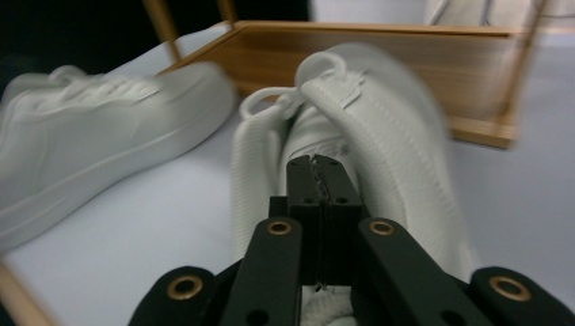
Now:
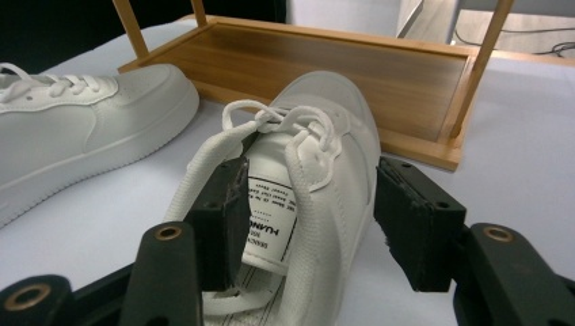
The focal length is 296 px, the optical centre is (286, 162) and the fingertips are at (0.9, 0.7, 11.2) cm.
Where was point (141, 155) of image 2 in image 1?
[184, 150]
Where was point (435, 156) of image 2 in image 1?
[484, 134]
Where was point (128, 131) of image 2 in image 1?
[171, 126]
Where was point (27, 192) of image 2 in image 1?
[81, 187]
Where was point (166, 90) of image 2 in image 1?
[203, 86]
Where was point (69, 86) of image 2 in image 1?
[116, 86]
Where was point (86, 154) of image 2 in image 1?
[132, 149]
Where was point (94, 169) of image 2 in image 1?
[140, 164]
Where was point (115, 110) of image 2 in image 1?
[159, 106]
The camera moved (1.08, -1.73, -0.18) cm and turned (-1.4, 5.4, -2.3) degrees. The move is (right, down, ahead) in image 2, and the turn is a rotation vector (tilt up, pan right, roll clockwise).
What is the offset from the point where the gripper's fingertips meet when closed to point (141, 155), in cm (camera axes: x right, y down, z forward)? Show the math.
Same point in image 1: (184, 150)
Lens distortion: small
Without the rotation = (184, 150) rotated by (1.4, -5.4, 2.3) degrees = (152, 137)
Shift in y = 137 − 155 = -18 px
Pixels from centre = 137 − 162 = -25 px
Depth = (focal length × move down − pixels from centre × move ahead) / shift = (296 × (-1.73) − (-25) × (-0.18)) / (-18) = (-512.08 − 4.5) / (-18) = -516.58 / (-18) = 28.7 cm
Right of the camera = (x − centre x) × depth / focal length = (141 − 286) × 28.7 / 296 = -14.1 cm
Down from the camera = (y − centre y) × depth / focal length = (155 − 162) × 28.7 / 296 = -0.7 cm
From the fingertips = (right, down, depth) − fingertips = (-14.1, -0.7, 28.7) − (0.9, 0.7, 11.2) = (-15.0, -1.4, 17.5) cm
Between the fingers? no
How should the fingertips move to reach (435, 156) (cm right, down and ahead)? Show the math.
Same point in image 1: (484, 134)
Lens distortion: small
Without the rotation = (484, 134) rotated by (1.4, -5.4, 2.3) degrees = (447, 135)
Shift in y = 135 − 156 = -21 px
Pixels from centre = 135 − 162 = -27 px
Depth = (focal length × move down − pixels from centre × move ahead) / shift = (296 × (-1.73) − (-27) × (-0.18)) / (-21) = (-512.08 − 4.86) / (-21) = -516.94 / (-21) = 24.6 cm
Right of the camera = (x − centre x) × depth / focal length = (435 − 286) × 24.6 / 296 = 12.4 cm
Down from the camera = (y − centre y) × depth / focal length = (156 − 162) × 24.6 / 296 = -0.5 cm
From the fingertips = (right, down, depth) − fingertips = (12.4, -0.5, 24.6) − (0.9, 0.7, 11.2) = (11.5, -1.2, 13.4) cm
Between the fingers? no
